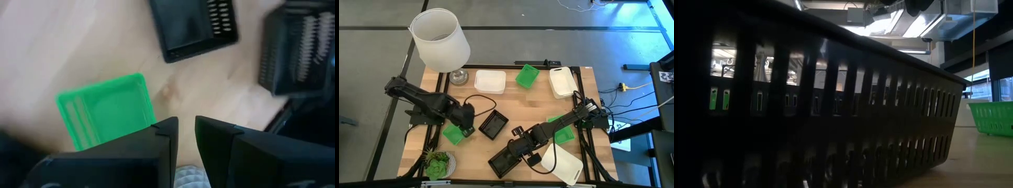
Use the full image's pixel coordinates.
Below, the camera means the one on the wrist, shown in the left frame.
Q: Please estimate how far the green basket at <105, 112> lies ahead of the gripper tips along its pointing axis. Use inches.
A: Around 6.6 inches forward.
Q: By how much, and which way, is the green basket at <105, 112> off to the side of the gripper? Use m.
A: Roughly 0.122 metres to the left for the green basket at <105, 112>.
